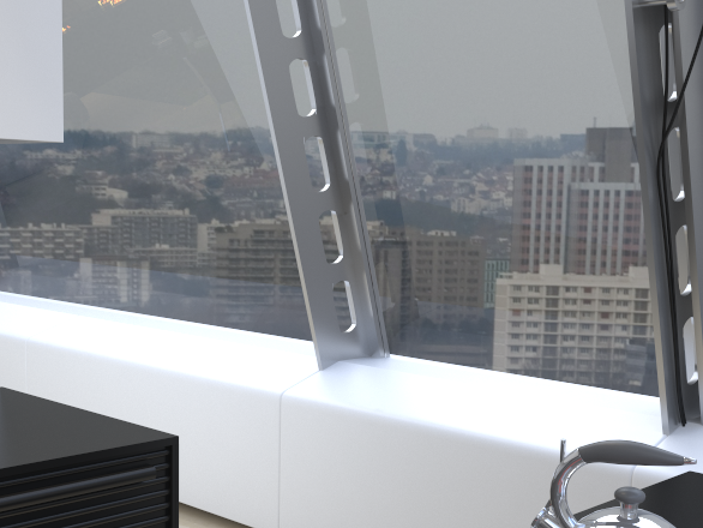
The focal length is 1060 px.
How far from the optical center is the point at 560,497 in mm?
1478

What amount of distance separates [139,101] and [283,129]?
128cm

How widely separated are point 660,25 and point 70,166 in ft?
11.7

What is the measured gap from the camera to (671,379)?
3188mm

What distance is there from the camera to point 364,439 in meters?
3.83

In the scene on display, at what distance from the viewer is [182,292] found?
5.34 meters

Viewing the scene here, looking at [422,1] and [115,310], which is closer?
[422,1]

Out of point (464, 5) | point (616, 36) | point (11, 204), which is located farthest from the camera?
point (11, 204)

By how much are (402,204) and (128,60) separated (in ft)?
5.53

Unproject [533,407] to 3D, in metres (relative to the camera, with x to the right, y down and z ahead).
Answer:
(0.62, 0.49, 3.58)

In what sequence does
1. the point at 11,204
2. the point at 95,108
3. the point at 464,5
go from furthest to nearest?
the point at 11,204 → the point at 95,108 → the point at 464,5

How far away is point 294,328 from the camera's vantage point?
4816 millimetres

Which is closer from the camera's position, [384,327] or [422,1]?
[422,1]

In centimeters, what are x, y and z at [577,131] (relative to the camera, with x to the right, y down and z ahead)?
(74, -43, 347)

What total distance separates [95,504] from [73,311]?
3.74 m

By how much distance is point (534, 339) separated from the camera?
12.7 ft

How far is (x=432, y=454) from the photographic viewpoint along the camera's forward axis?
3603mm

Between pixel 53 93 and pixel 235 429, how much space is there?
79.1 inches

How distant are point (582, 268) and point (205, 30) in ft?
6.47

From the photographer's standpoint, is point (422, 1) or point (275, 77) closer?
point (422, 1)

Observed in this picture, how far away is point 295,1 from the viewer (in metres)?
4.07

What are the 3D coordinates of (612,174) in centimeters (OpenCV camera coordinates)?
(84, -29, 343)

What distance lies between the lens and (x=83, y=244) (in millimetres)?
5848
